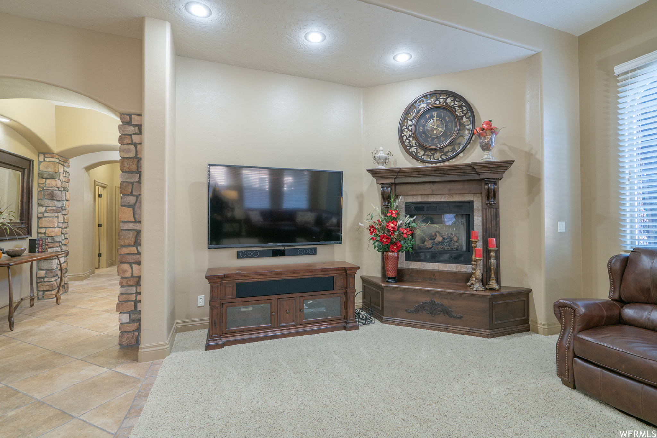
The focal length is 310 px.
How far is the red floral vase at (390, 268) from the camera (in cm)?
345.1
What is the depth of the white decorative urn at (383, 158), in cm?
363.5
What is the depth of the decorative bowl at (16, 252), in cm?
360.2
